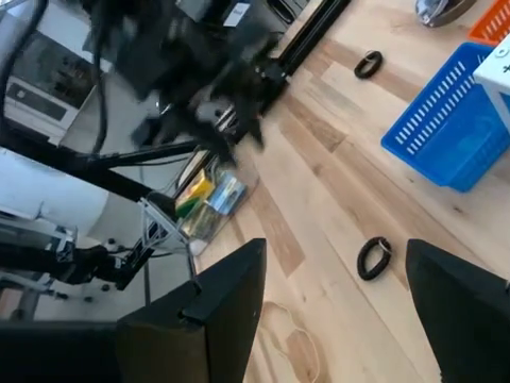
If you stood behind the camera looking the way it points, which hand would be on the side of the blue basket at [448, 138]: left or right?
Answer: Right.
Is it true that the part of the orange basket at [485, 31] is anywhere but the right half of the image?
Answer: No.
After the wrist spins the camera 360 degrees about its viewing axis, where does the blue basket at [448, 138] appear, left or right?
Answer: Right.
